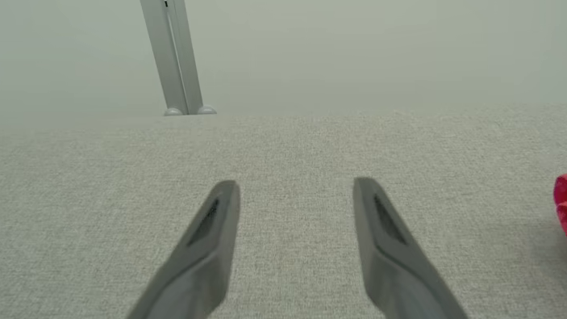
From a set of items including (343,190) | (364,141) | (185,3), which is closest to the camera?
(343,190)

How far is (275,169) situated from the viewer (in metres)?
0.330

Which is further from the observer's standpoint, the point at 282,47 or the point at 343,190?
the point at 282,47

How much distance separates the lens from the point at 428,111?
422mm

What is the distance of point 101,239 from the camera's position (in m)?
0.268

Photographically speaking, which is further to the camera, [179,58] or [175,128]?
[179,58]

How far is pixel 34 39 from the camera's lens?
0.711 meters

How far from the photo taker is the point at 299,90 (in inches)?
29.12

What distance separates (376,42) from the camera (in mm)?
687

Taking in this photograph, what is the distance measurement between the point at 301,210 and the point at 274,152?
0.283 feet

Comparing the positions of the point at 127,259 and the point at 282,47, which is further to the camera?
the point at 282,47

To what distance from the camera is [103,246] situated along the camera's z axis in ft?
0.860

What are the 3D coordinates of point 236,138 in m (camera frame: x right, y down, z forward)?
(-0.045, -0.020, 0.384)

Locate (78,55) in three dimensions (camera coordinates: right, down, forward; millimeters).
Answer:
(-378, -192, 725)

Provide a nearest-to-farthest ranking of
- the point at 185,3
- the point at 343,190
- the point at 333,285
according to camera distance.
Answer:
the point at 333,285 < the point at 343,190 < the point at 185,3

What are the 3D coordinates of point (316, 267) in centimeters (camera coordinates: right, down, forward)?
(2.0, 6.5, 24.0)

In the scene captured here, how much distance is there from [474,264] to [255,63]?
0.559 meters

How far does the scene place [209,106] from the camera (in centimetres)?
77.1

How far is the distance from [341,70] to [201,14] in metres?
0.264

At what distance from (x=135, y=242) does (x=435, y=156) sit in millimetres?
248

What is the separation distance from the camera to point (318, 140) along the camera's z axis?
0.372 meters

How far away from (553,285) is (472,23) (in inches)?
22.01

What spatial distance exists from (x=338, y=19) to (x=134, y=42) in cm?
36.4
